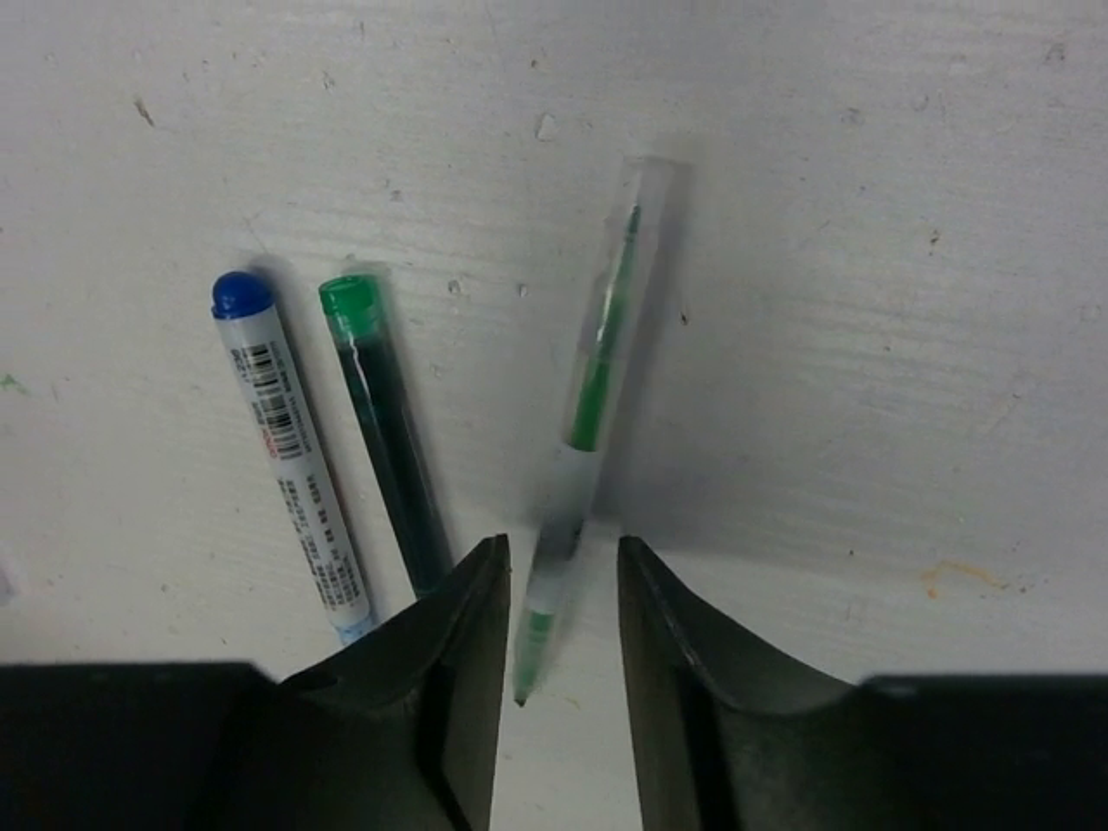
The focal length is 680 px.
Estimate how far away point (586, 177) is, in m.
0.11
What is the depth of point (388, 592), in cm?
18.0
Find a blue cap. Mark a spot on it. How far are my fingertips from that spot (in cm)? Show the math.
Where the fingertips would meet: pixel (561, 508), depth ≈ 14.9 cm
Blue cap: pixel (239, 293), depth ≈ 13.1 cm
Ahead = object depth − fingertip depth = 13.1 − 14.9 = -1.8 cm
Right of the fingertips ≈ -6.2 cm
Down from the fingertips ≈ -4.4 cm
Distance = √(ahead² + right² + down²) = √((-1.8)² + (-6.2)² + (-4.4)²) = 7.8 cm
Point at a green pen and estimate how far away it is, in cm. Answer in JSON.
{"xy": [632, 224], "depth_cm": 11.7}
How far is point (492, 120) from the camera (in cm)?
11.2
